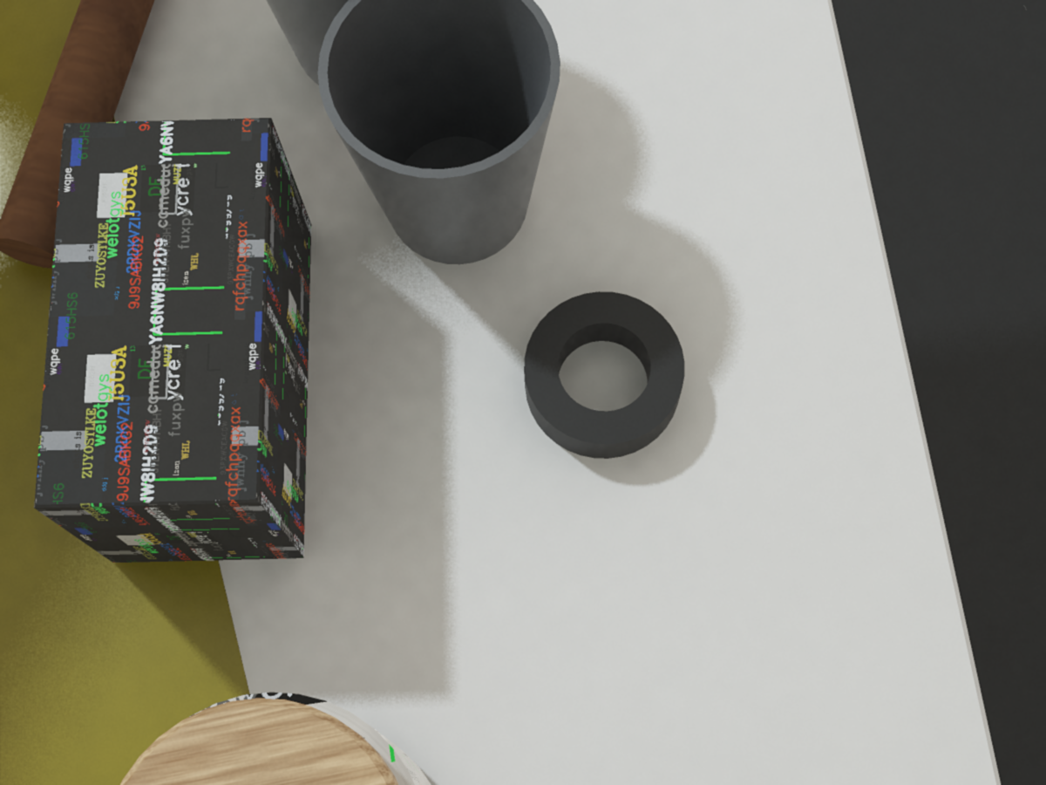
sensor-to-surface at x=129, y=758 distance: 20.0 inches
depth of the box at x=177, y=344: 18.1 inches
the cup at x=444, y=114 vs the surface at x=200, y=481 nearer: the surface at x=200, y=481
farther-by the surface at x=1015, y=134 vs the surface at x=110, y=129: 34.3 inches
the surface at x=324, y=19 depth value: 20.2 inches
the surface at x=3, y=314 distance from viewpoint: 21.8 inches
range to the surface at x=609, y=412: 20.5 inches
